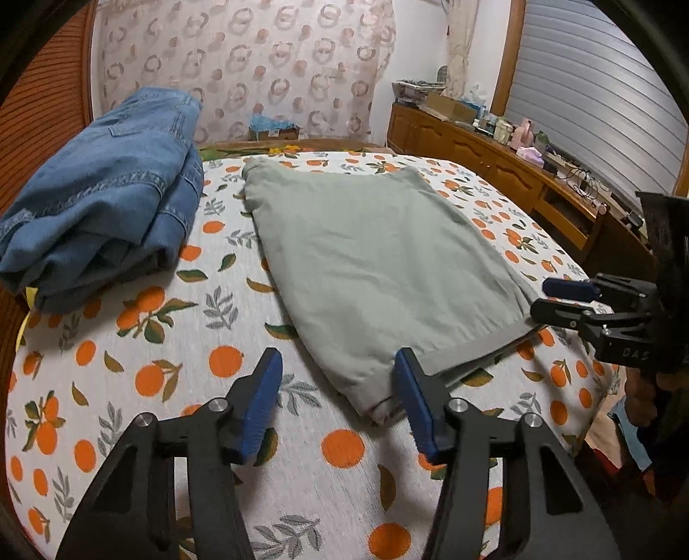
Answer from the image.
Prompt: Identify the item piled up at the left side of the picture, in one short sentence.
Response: It is a folded pile of blue denim clothing.

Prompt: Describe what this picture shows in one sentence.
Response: A gripper is held over a bed with an orange-and-leaf print cover, where a grey-green piece of cloth lies in the middle and folded denim sits to the left, with a wooden sideboard behind on the right.

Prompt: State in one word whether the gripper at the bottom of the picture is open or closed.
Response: Open

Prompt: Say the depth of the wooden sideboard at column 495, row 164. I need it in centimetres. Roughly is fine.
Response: 115cm.

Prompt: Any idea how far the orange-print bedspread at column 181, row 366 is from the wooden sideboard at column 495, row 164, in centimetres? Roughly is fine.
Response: 158cm.

